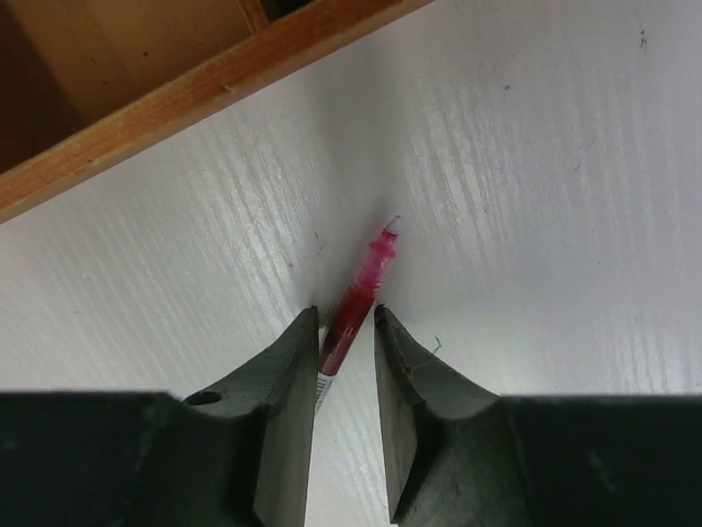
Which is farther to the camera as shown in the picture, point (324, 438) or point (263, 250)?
point (324, 438)

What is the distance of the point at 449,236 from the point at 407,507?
0.084 metres

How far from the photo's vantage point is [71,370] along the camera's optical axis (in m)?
0.168

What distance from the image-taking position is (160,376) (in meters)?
0.168

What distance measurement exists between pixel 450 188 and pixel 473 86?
0.030 m

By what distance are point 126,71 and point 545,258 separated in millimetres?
140

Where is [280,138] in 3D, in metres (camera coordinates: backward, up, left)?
(-0.128, 0.038, 0.021)

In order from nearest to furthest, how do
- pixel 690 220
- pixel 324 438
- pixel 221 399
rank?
pixel 221 399
pixel 690 220
pixel 324 438

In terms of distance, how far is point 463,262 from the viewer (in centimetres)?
14.3

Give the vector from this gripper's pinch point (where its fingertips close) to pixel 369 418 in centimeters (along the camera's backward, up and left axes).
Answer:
(-2.4, -4.6, -0.9)

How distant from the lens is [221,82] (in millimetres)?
76

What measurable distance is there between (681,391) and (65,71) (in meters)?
0.236

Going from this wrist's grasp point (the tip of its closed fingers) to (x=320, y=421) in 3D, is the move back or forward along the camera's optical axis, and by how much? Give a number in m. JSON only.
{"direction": "forward", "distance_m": 0.025}

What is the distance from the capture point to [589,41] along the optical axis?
0.114 meters

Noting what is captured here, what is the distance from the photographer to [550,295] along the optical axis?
14.7 centimetres

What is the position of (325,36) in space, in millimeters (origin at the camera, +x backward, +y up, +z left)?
(-72, 39, 4)

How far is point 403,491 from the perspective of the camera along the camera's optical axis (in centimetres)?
7.5

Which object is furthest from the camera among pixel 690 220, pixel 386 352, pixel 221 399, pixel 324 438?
pixel 324 438

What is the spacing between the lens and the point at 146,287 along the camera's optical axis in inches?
5.93

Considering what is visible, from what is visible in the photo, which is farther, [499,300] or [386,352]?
[499,300]

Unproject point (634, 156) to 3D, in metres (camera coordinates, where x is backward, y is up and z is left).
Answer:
(-0.127, 0.032, -0.085)

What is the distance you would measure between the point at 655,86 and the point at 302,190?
0.344ft

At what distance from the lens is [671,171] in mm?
128

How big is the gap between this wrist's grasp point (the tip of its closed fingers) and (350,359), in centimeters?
2.2

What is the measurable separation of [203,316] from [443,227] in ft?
0.297

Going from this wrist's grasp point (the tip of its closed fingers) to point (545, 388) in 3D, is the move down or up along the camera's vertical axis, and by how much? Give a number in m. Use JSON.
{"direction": "down", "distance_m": 0.031}

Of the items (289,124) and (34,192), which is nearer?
(34,192)
